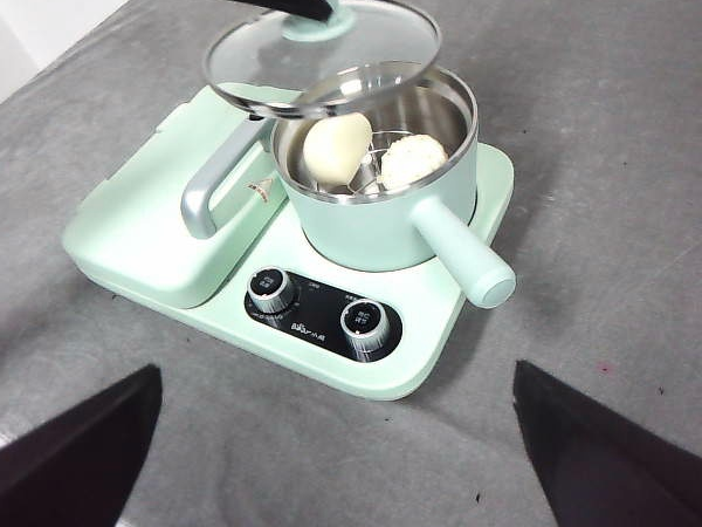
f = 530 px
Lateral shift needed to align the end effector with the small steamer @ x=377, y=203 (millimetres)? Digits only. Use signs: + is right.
+27
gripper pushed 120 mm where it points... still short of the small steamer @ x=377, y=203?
Yes.
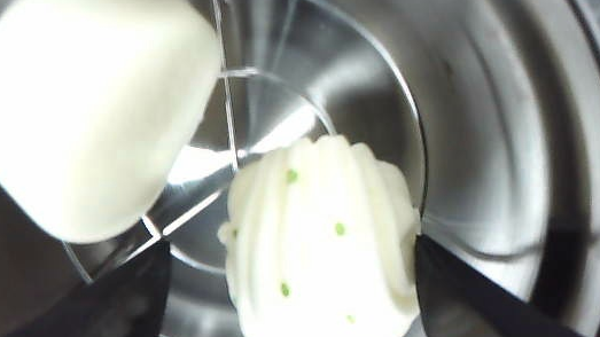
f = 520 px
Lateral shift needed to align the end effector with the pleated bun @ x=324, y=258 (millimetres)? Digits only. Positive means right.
+6
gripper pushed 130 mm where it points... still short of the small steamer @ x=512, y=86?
No.
